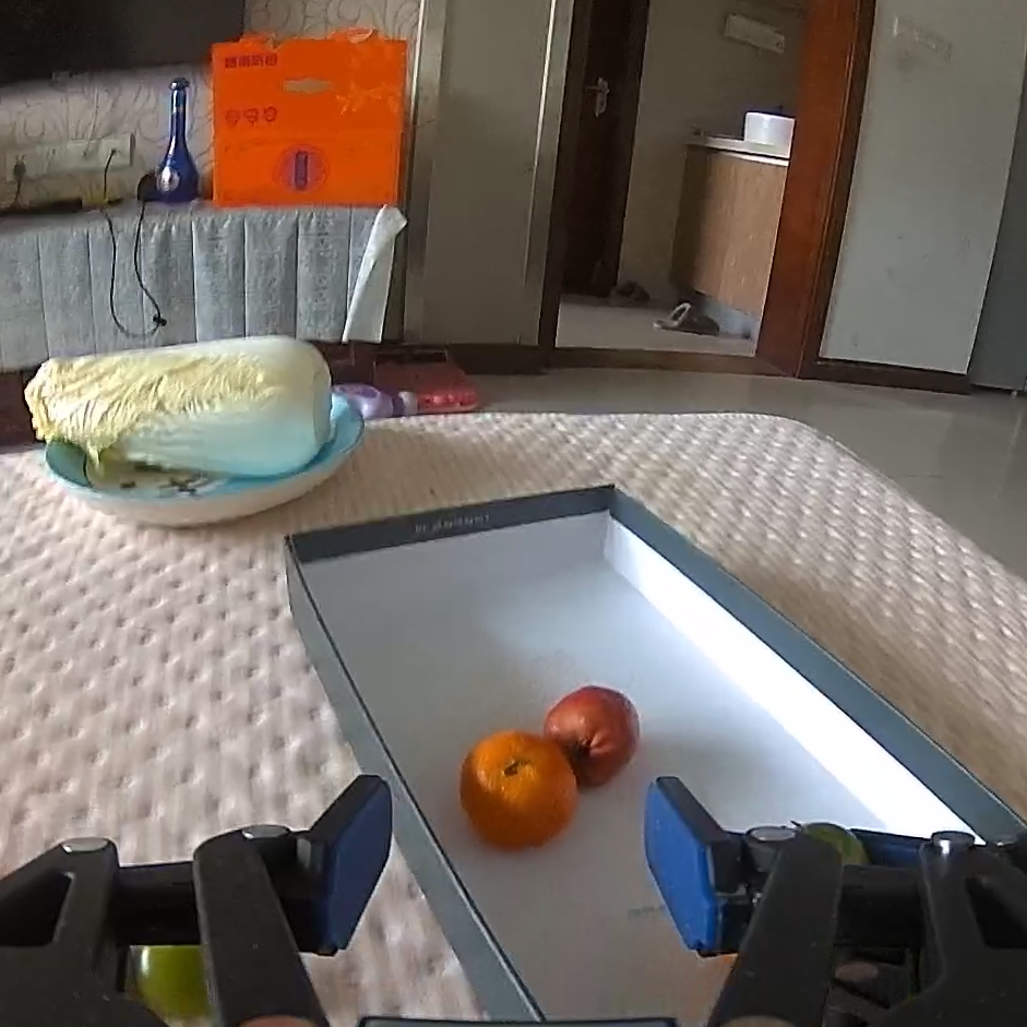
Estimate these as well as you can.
(1) Is pulling the orange at (518, 785) to the right in the photo a way to move it away from the green fruit at (167, 971)?
Solution: Yes.
(2) If a vertical line is drawn on the image halfway between the orange at (518, 785) and the green fruit at (167, 971), is the green fruit at (167, 971) to its left or right?
Solution: Left.
